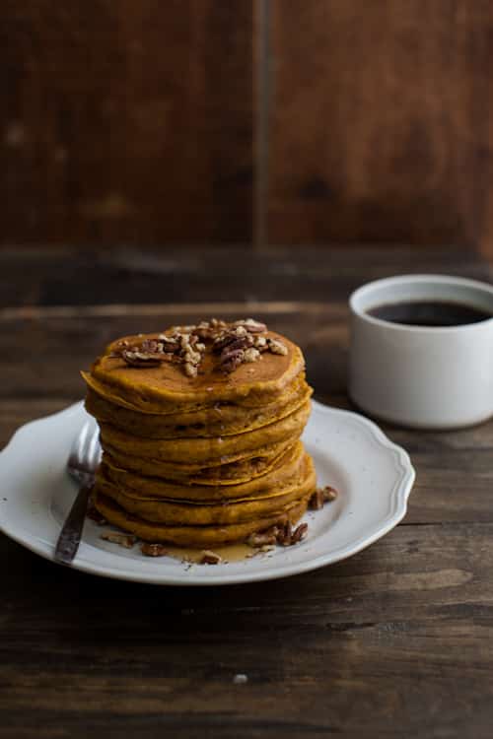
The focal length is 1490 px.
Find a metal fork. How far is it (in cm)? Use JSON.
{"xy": [86, 481], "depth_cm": 80.4}
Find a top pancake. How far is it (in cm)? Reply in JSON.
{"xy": [193, 389], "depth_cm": 73.0}
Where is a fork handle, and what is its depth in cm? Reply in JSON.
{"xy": [73, 527], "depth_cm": 73.8}
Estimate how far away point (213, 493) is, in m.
0.738
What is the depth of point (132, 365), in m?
0.756
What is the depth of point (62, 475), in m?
0.811
